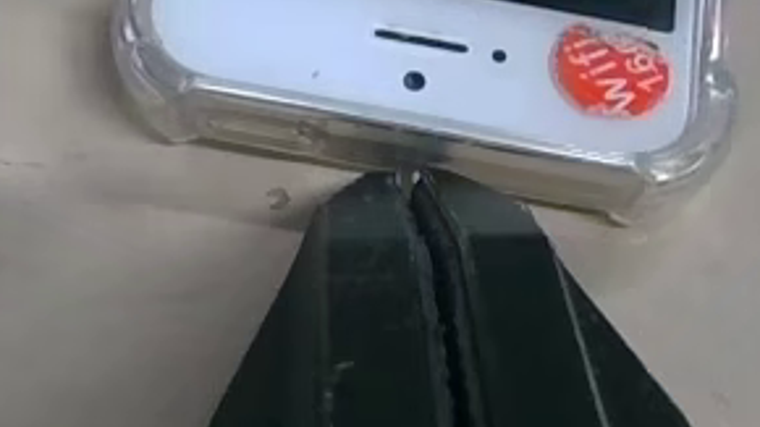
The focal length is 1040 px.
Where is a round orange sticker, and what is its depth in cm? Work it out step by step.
Position in the image: (611, 72)
Edges: (554, 63), (669, 88)
Size in pixels = √((669 − 554)² + (88 − 63)²) = 118 px
Physical size ≈ 1.2 cm
Depth = focal length × physical size ÷ size in pixels = 1040 × 1.2 ÷ 118 = 10.6 cm
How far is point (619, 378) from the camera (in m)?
0.067
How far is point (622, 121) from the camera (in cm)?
10.2
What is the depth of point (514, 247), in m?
0.085
